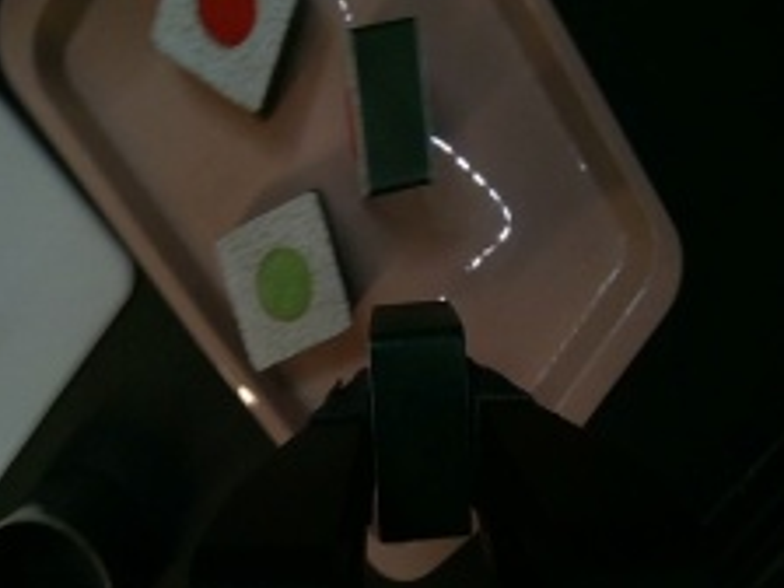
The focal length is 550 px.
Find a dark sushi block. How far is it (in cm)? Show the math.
Pixel: (418, 407)
Edges: (372, 421), (470, 421)
Span in the image = 470 − 372 = 98 px
Physical span ≈ 1.7 cm
Distance from the camera = focal length × physical span ÷ span in the image = 550 × 1.7 ÷ 98 = 9.5 cm
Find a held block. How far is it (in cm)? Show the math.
Pixel: (418, 442)
Edges: (372, 421), (470, 421)
Span in the image = 470 − 372 = 98 px
Physical span ≈ 1.7 cm
Distance from the camera = focal length × physical span ÷ span in the image = 550 × 1.7 ÷ 98 = 9.5 cm
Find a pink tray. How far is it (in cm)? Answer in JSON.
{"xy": [540, 162], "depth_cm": 19.8}
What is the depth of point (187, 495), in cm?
21.2
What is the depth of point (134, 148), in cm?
19.2
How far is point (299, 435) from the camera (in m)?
0.105
